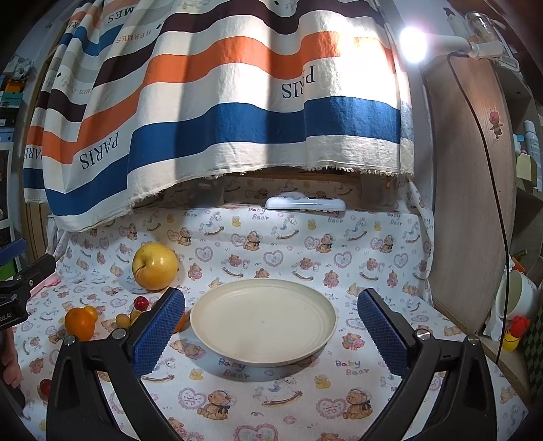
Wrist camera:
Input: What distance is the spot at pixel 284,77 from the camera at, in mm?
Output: 342 millimeters
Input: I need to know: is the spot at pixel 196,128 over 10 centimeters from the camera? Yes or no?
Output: Yes
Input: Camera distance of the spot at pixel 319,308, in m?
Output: 0.293 meters
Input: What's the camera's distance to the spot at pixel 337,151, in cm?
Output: 28.6 centimeters
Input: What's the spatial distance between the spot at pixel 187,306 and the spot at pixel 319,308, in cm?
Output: 21.1 centimeters
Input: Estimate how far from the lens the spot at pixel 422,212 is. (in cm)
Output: 33.9 centimeters
